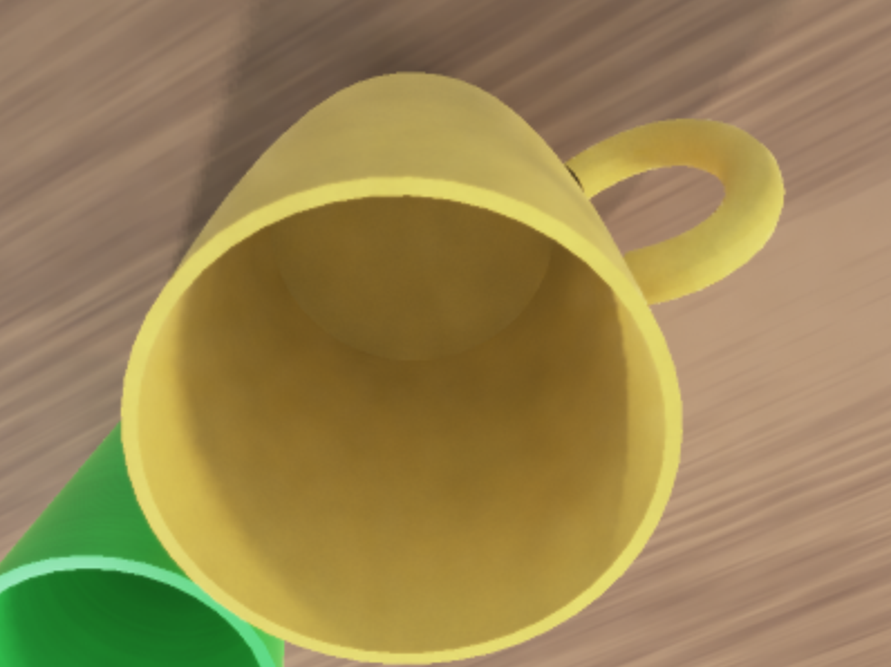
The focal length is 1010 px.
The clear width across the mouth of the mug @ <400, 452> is 8.6 centimeters.
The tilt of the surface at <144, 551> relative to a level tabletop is 86 deg.
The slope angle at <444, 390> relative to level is 85 deg.
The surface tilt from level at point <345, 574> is 89 deg.
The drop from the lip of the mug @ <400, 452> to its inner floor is 11.3 centimeters.
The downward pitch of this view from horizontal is 66 deg.
